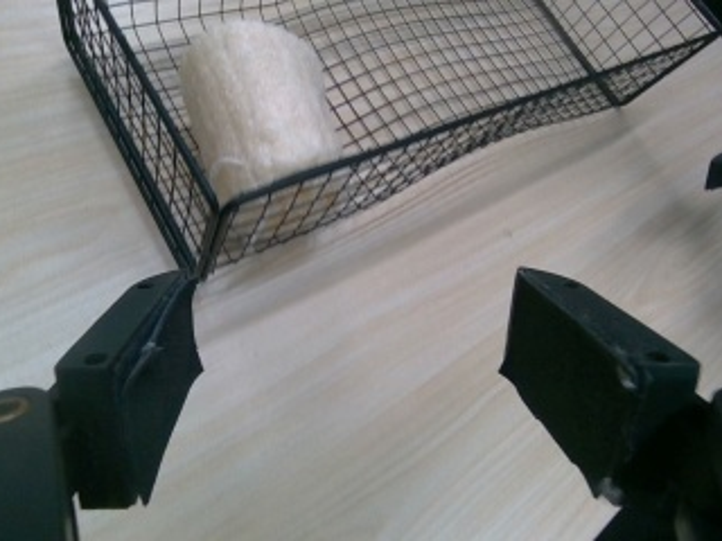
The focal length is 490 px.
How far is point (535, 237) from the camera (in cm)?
30.3
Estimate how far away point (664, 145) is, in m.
0.382
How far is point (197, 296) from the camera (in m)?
0.224
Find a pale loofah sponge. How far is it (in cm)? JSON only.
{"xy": [253, 84], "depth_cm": 19.7}
